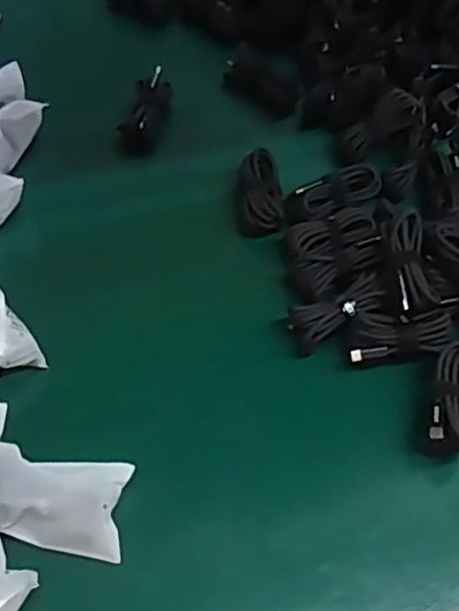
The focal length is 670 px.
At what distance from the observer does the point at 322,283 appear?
50.0 centimetres

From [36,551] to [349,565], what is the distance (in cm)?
19.0

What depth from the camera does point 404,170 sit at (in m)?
0.57

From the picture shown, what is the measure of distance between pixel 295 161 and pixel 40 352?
0.29 meters

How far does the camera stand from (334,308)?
485 mm

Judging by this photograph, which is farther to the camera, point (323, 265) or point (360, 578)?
point (323, 265)

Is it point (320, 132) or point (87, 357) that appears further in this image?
point (320, 132)

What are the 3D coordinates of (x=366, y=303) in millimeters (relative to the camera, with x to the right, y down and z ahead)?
(101, -1, 496)

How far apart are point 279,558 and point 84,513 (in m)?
0.12

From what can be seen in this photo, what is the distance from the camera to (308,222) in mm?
543

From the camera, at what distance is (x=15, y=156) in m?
0.58

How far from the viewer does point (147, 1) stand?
0.72m

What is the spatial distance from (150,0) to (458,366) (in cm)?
50.8

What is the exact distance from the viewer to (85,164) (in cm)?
60.4

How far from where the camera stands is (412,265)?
48.8 centimetres

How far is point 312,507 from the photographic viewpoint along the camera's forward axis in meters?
0.43

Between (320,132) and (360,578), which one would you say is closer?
(360,578)

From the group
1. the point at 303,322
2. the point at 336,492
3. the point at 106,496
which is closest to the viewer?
the point at 106,496

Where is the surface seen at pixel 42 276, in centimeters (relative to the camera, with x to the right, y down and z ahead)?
(-14.9, -2.3, 53.0)

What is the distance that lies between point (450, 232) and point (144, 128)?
11.03 inches

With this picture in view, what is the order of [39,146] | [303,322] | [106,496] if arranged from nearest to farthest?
[106,496], [303,322], [39,146]

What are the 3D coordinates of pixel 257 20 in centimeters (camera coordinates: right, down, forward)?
(2.9, -29.5, 70.5)
